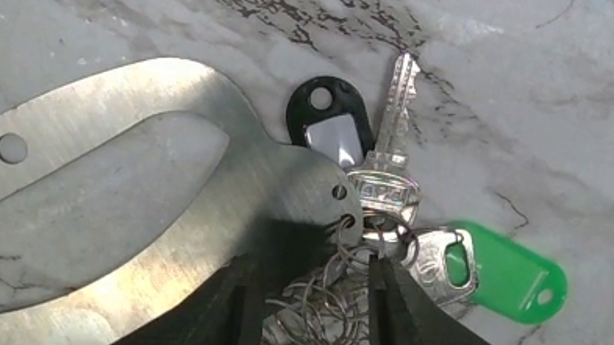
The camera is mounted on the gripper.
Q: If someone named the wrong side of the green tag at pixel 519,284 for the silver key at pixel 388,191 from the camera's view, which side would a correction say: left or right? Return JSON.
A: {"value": "left"}
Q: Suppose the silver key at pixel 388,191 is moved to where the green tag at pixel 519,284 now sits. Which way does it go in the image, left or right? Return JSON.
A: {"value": "right"}
